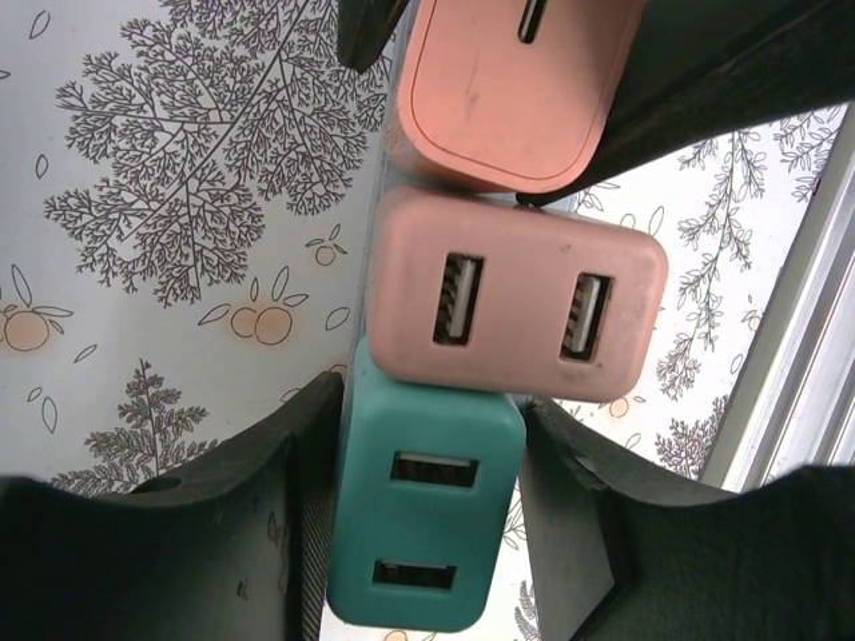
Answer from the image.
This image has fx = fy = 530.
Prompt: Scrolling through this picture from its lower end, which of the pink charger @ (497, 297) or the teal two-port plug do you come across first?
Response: the teal two-port plug

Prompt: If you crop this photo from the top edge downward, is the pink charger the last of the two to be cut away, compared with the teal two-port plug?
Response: no

